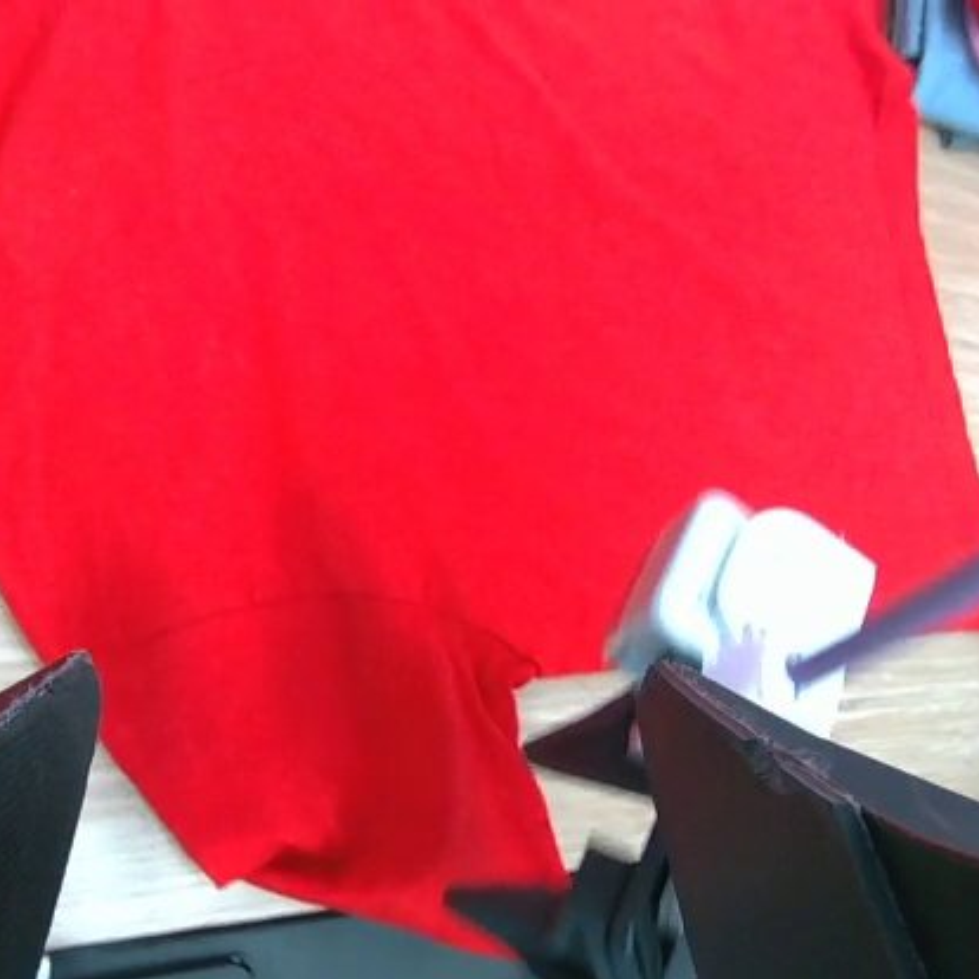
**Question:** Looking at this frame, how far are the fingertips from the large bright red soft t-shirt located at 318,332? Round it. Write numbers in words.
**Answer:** twenty-eight centimetres

